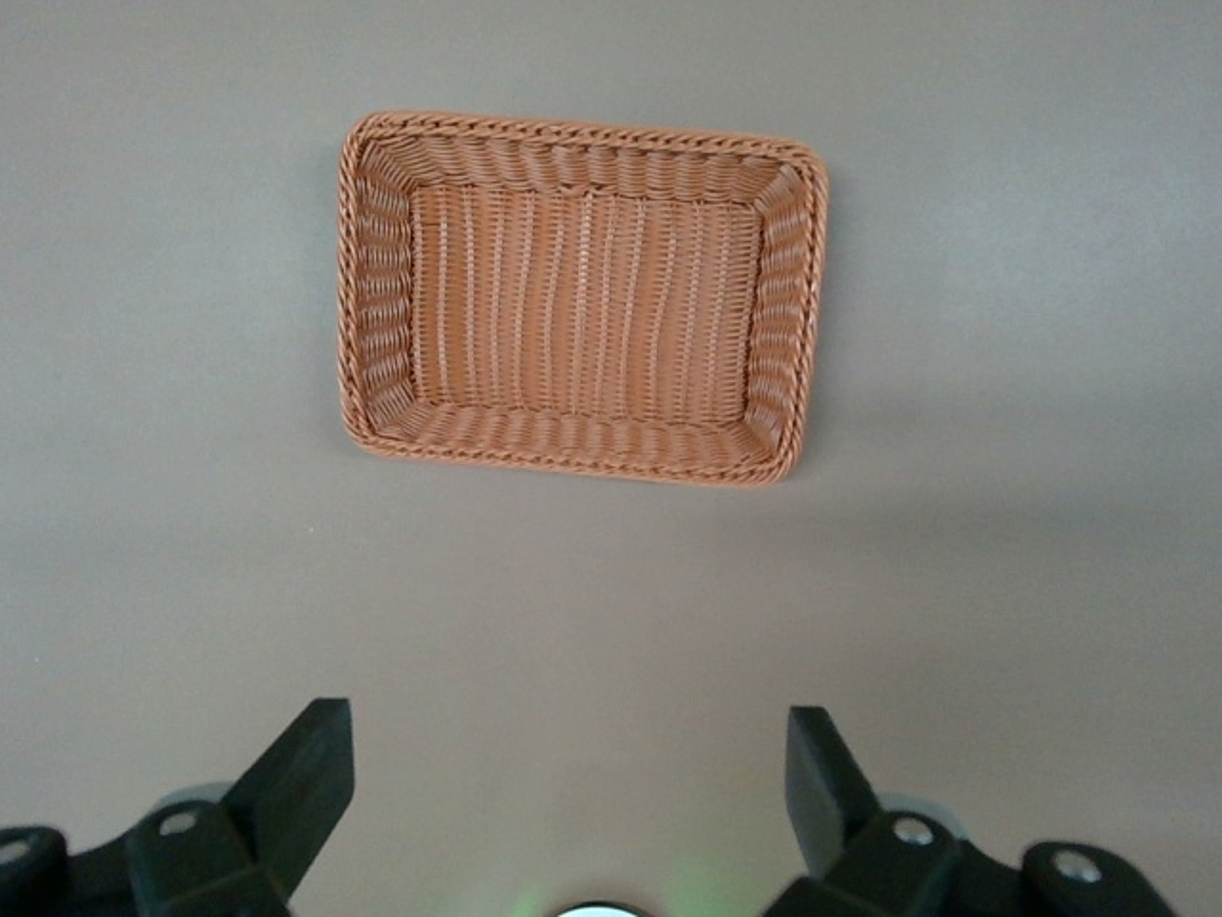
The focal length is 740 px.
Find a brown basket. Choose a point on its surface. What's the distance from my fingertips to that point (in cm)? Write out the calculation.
Where the fingertips would meet: at (570, 746), depth ≈ 16.4 cm
Brown basket: at (575, 297), depth ≈ 58.6 cm
Ahead = object depth - fingertip depth = 58.6 - 16.4 = 42.2 cm
Right of the fingertips ≈ -2.2 cm
Down from the fingertips ≈ -19.6 cm
Straight-line distance = √(ahead² + right² + down²) = √(42.2² + (-2.2)² + (-19.6)²) = 46.6 cm
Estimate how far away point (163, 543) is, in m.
0.64
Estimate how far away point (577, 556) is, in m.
0.63
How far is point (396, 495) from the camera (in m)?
0.63
